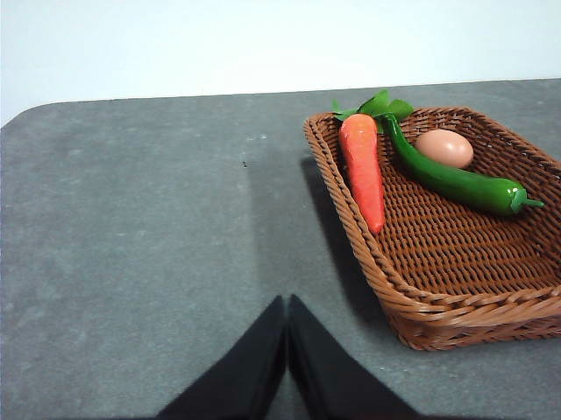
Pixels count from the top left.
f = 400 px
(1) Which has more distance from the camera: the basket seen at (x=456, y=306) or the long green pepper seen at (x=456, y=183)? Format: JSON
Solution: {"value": "long green pepper"}
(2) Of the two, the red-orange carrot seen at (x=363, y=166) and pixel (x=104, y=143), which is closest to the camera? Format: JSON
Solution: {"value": "red-orange carrot seen at (x=363, y=166)"}
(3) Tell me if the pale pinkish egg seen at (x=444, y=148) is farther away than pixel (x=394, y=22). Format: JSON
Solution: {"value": false}
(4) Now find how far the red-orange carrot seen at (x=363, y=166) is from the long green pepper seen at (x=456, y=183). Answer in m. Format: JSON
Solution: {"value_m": 0.085}
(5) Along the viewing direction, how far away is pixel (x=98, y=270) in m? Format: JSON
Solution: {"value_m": 0.323}
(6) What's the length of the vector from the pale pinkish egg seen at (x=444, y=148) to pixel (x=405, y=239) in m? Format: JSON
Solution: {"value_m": 0.130}
